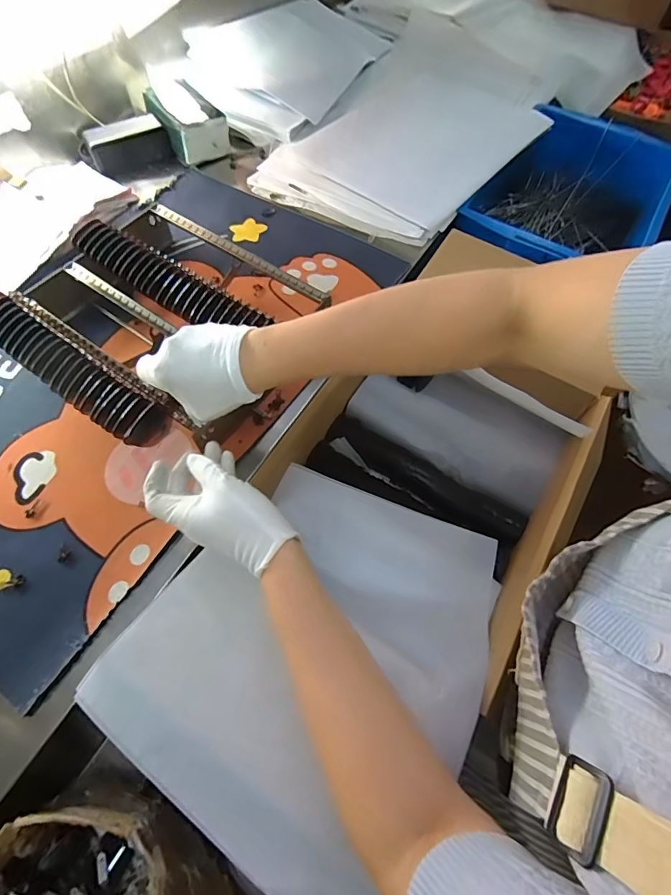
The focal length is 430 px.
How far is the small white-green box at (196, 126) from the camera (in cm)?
75.6
